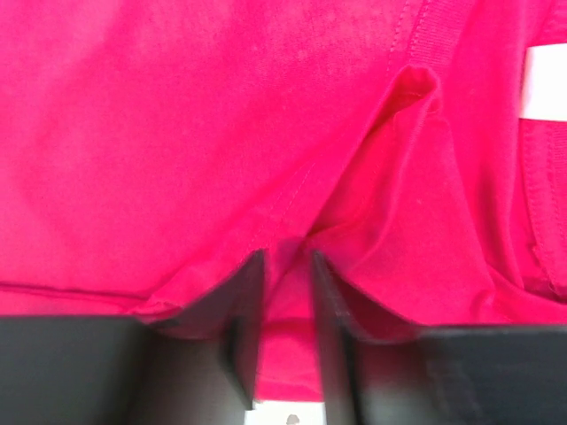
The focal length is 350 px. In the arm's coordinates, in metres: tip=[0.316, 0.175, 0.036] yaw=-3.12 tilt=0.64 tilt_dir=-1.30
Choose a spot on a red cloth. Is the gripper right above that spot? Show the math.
Red cloth: at (182, 136)
Spot straight below the gripper: (292, 249)
Offset right in the picture ≈ -0.054 m
Offset up in the picture ≈ 0.051 m
Picture right, in the arm's axes = (cos(yaw), sin(yaw)) = (cos(-3.12), sin(-3.12)) = (-1.000, -0.022)
Picture up, in the arm's axes = (-sin(yaw), cos(yaw)) = (0.022, -1.000)
Move = offset right × picture right + offset up × picture up = -0.054 × (-1.000, -0.022) + 0.051 × (0.022, -1.000) = (0.055, -0.050) m
Goal = tip + move = (0.316, 0.175) + (0.055, -0.050) = (0.371, 0.125) m
Length of the move = √(0.055² + (-0.050)²) = 0.074 m
Lined up (within 0.02 m)? 0.074 ≥ 0.02, so no
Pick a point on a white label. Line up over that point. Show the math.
White label: at (544, 93)
Spot straight below the gripper: (292, 249)
Offset right in the picture ≈ 0.095 m
Offset up in the picture ≈ 0.068 m
Picture right, in the arm's axes = (cos(yaw), sin(yaw)) = (cos(-3.12), sin(-3.12)) = (-1.000, -0.022)
Picture up, in the arm's axes = (-sin(yaw), cos(yaw)) = (0.022, -1.000)
Move = offset right × picture right + offset up × picture up = 0.095 × (-1.000, -0.022) + 0.068 × (0.022, -1.000) = (-0.094, -0.070) m
Goal = tip + move = (0.316, 0.175) + (-0.094, -0.070) = (0.222, 0.105) m
Length of the move = √((-0.094)² + (-0.070)²) = 0.117 m
Lined up to begin with (within 0.02 m)? 0.117 ≥ 0.02, so no
